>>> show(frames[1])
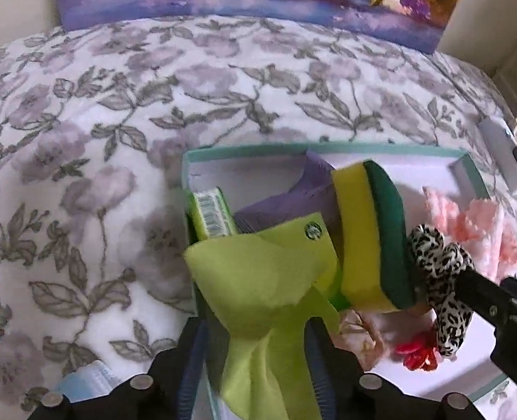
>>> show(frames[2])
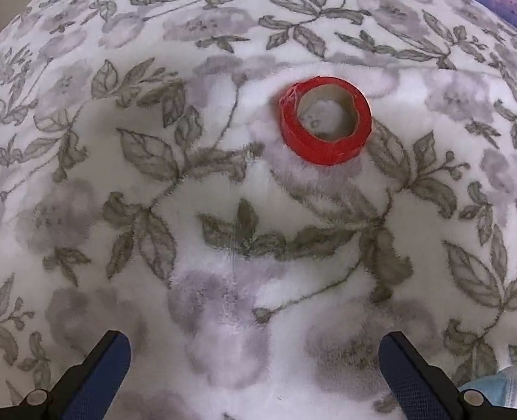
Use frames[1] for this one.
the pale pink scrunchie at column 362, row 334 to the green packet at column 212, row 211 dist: 129 mm
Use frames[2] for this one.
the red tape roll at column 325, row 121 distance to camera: 179 mm
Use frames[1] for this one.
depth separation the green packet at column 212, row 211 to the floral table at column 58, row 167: 56 mm
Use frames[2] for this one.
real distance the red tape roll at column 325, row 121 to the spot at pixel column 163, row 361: 168 mm
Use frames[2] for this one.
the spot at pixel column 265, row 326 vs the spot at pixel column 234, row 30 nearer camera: The spot at pixel column 265, row 326
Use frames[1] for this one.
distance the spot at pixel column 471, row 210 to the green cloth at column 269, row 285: 228 mm
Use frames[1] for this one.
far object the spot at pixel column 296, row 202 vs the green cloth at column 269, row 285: The spot at pixel column 296, row 202
